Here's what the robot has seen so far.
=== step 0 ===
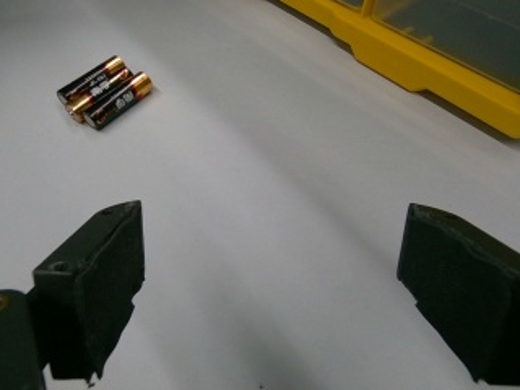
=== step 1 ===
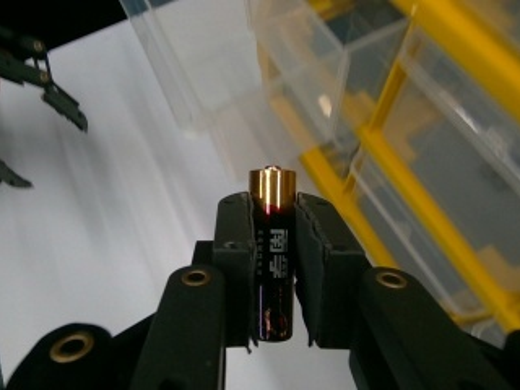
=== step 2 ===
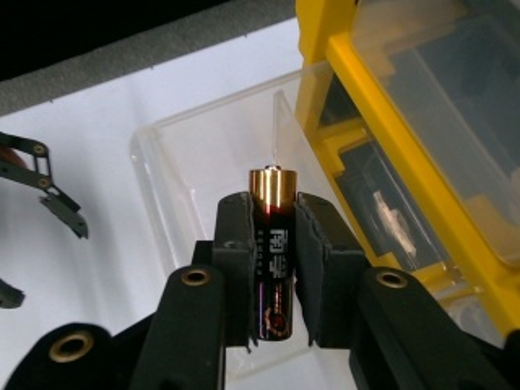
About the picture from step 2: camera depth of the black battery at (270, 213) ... 0.097 m.
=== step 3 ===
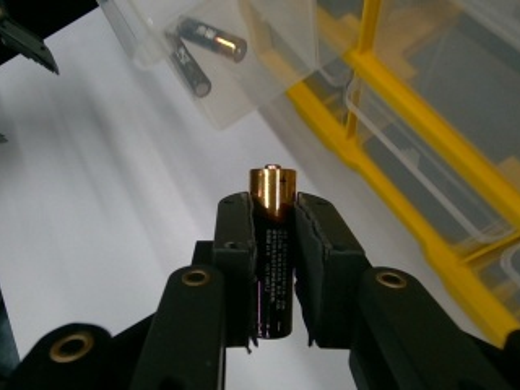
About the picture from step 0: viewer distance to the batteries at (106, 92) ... 0.223 m.
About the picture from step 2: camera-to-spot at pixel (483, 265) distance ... 0.127 m.
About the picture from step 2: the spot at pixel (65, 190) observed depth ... 0.366 m.
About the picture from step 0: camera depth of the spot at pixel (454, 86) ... 0.224 m.
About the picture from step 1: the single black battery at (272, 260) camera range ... 0.096 m.
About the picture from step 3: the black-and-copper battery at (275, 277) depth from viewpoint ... 0.090 m.
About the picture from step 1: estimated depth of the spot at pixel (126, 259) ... 0.325 m.
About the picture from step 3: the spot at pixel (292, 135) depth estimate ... 0.329 m.
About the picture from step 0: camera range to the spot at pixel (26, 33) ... 0.285 m.
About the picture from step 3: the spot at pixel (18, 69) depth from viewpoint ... 0.421 m.
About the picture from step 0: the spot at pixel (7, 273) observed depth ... 0.164 m.
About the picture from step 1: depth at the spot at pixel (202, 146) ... 0.372 m.
